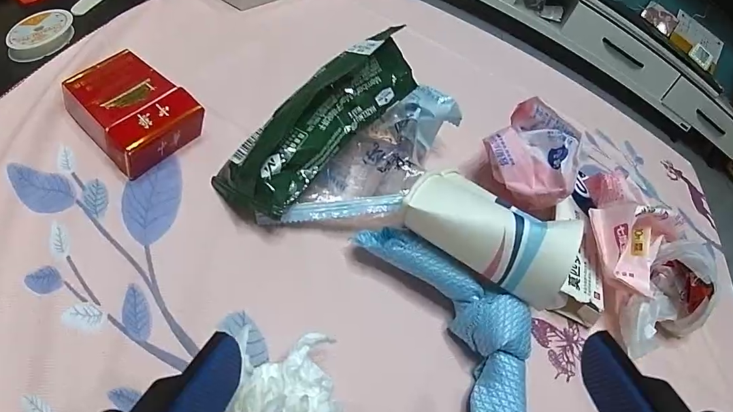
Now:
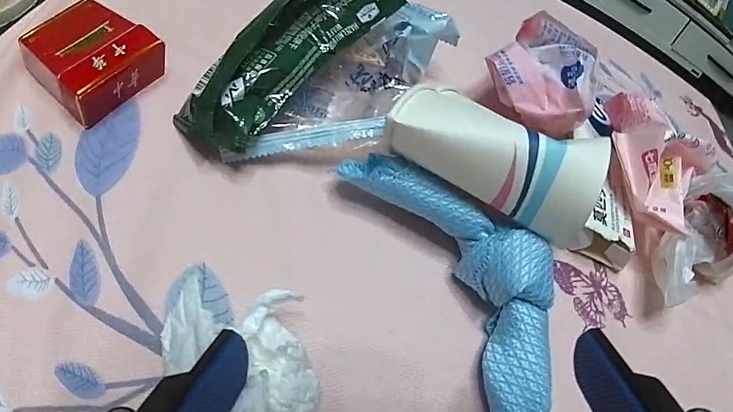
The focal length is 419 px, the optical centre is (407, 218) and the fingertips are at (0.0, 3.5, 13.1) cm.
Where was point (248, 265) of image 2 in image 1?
[282, 313]
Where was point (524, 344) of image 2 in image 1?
[505, 387]
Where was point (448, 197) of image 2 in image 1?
[448, 267]
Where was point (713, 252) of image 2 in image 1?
[677, 311]
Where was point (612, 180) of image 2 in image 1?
[586, 250]
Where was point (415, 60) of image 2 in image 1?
[423, 140]
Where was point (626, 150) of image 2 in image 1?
[600, 224]
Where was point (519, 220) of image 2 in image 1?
[505, 287]
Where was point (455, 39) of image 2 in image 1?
[458, 121]
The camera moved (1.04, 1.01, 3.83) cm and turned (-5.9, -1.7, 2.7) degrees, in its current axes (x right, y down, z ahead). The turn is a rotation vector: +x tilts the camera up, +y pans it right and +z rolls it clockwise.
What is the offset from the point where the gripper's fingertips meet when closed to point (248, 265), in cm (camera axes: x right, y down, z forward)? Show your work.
Match in image 1: (282, 313)
Lens distortion: small
Without the rotation = (282, 313) rotated by (5.9, 1.7, -2.7) degrees = (301, 273)
Disparity in x = 301 − 248 = 53 px
Pixels from centre = 301 − 407 = -106 px
Depth = (focal length × move right − pixels from centre × move ahead) / disparity = (419 × 1.04 − (-106) × 3.83) / 53 = (435.76 − (-405.98)) / 53 = 841.74 / 53 = 15.9 cm
Right of the camera ≈ -6.4 cm
Down from the camera ≈ 1.8 cm
From the fingertips = (right, down, depth) − fingertips = (-6.4, 1.8, 15.9) − (0.0, 3.5, 13.1) = (-6.4, -1.7, 2.8) cm
Between the fingers? no
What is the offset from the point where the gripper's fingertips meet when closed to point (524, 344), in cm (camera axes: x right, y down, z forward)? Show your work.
Match in image 1: (505, 387)
Lens distortion: too large to triangulate
Depth by eye ≈ 15.6 cm
Right of the camera ≈ 4.6 cm
Down from the camera ≈ 5.0 cm
From the fingertips = (right, down, depth) − fingertips = (4.6, 5.0, 15.6) − (0.0, 3.5, 13.1) = (4.6, 1.5, 2.5) cm
Between the fingers? no
